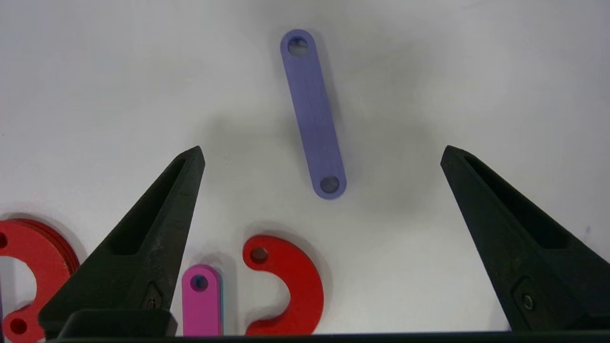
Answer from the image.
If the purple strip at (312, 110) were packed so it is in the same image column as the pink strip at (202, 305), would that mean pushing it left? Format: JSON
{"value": "yes"}
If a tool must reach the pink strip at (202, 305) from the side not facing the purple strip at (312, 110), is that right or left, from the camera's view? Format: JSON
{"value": "left"}
